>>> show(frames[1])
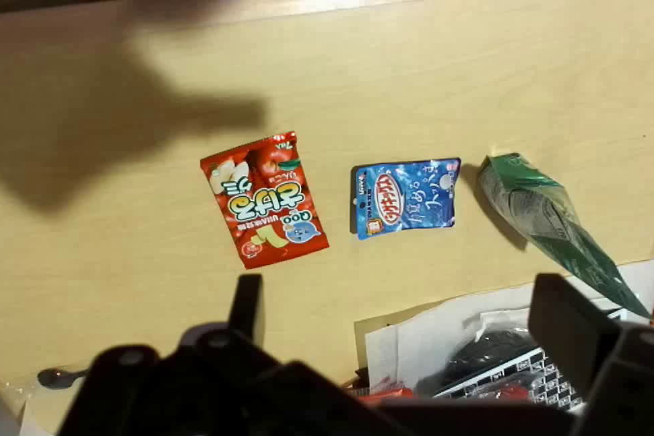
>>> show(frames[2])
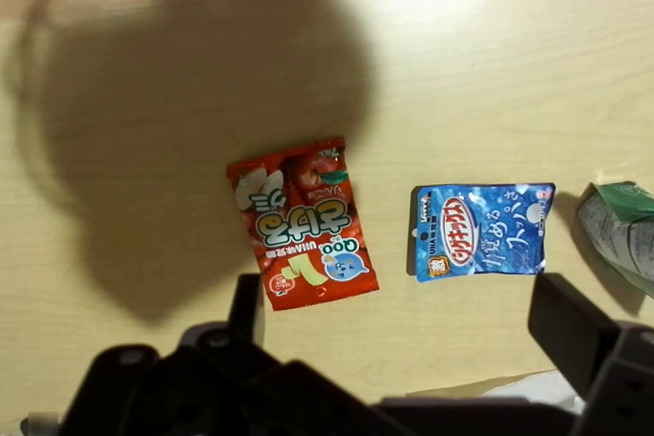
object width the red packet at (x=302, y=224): 0.093 m
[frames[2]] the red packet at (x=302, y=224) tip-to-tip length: 0.144 m
